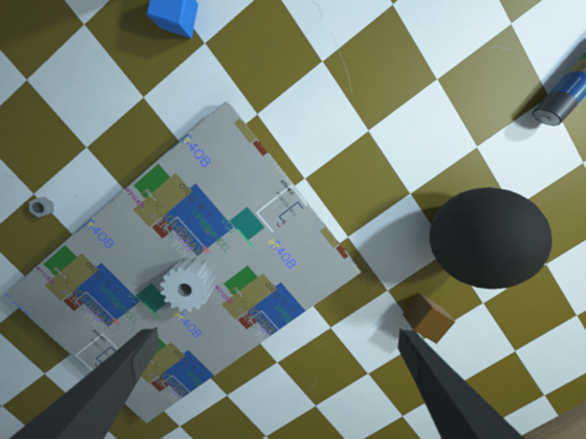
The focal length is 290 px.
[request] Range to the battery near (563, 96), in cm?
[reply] 18.8 cm
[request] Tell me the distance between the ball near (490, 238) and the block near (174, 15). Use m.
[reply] 0.226 m
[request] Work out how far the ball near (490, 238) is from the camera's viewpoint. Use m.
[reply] 0.162 m
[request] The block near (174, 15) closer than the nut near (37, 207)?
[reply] yes
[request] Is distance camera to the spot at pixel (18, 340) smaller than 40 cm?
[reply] yes
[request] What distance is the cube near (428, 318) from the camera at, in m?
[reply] 0.216 m
